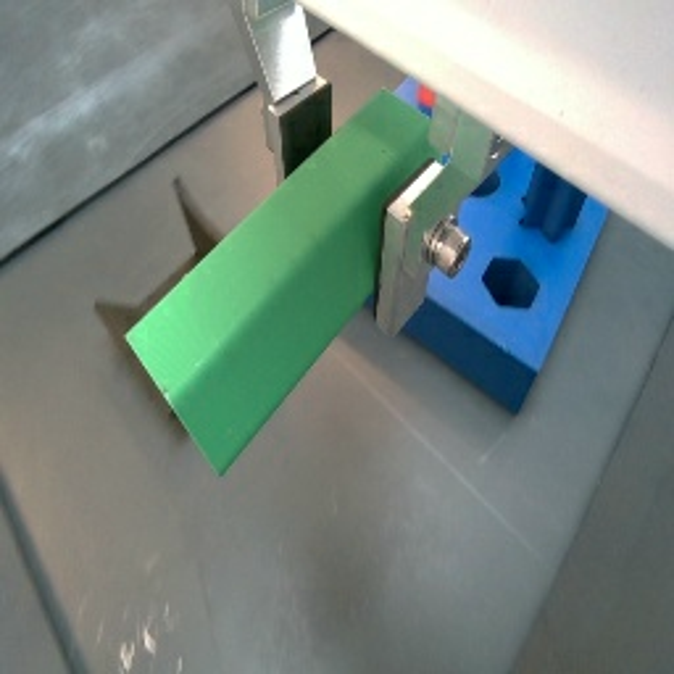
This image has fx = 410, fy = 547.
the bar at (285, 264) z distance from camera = 11 cm.
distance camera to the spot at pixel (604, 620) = 23 cm.
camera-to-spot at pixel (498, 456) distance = 31 cm.
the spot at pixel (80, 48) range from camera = 47 cm.
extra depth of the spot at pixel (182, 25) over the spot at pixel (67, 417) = 17 cm.
